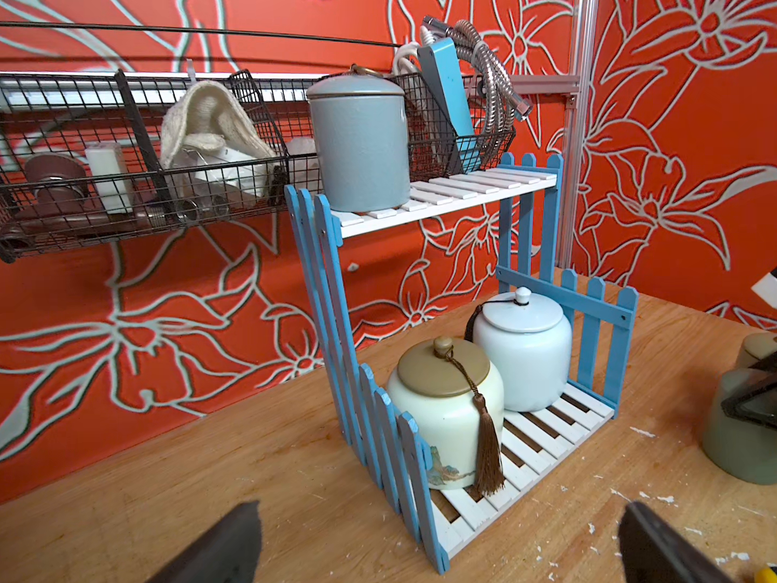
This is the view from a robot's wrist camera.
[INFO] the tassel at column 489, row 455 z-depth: 34.5 centimetres
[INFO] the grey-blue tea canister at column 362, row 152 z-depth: 28.1 centimetres
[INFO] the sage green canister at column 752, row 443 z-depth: 37.0 centimetres
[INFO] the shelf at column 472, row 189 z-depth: 37.4 centimetres
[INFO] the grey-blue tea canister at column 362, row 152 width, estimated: 7.3 centimetres
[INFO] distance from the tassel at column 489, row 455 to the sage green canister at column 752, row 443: 27.3 centimetres
